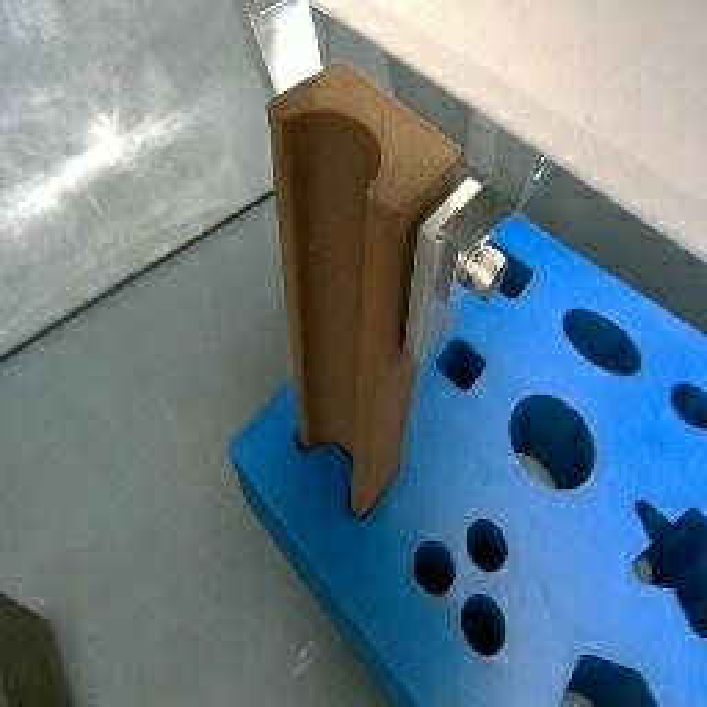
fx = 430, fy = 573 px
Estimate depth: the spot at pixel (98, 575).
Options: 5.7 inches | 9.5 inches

9.5 inches

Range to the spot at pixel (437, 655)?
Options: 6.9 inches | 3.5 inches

6.9 inches

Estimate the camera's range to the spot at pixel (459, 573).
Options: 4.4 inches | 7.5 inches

7.5 inches

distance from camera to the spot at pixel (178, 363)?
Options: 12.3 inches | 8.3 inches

12.3 inches

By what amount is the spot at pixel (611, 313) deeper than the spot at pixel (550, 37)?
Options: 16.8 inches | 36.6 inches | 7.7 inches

7.7 inches

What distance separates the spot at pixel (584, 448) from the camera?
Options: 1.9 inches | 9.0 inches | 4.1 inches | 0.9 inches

9.0 inches

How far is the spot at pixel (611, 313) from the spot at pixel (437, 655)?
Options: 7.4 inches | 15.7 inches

7.4 inches

